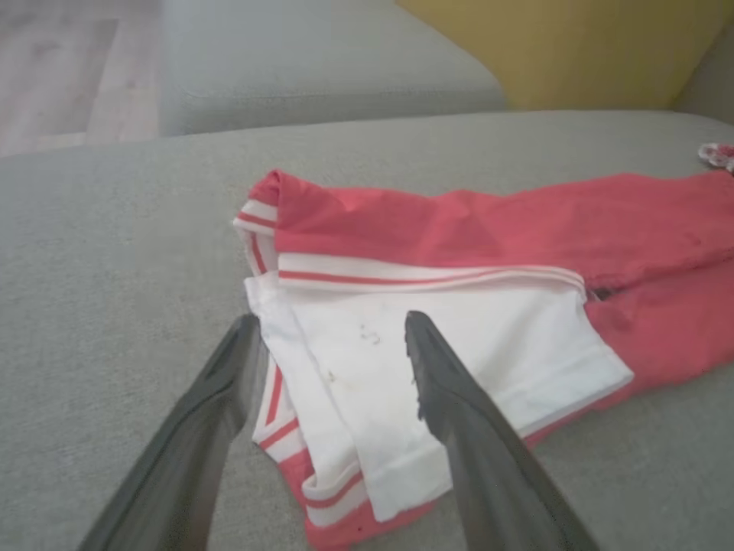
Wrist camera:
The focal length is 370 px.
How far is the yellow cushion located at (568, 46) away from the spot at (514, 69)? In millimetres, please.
100 mm.
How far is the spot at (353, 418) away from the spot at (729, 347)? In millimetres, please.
221 mm.
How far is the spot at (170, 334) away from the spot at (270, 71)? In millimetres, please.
464 mm.
